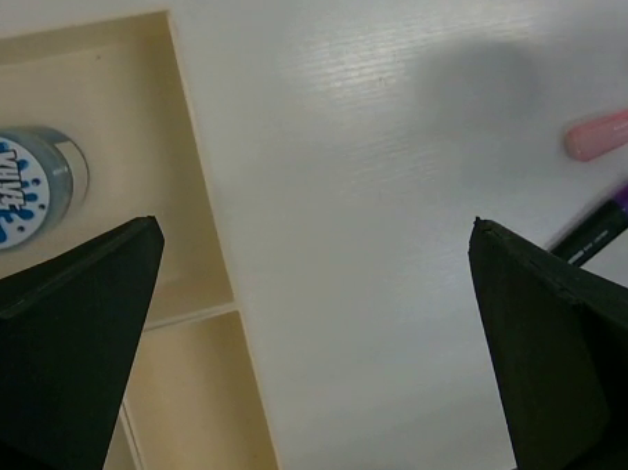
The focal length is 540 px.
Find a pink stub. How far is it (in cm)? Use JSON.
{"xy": [601, 136], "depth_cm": 41.0}
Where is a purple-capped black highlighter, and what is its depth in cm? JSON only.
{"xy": [607, 223], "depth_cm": 41.5}
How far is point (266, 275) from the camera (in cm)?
37.7
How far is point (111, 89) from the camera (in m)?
0.342
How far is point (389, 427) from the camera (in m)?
0.409
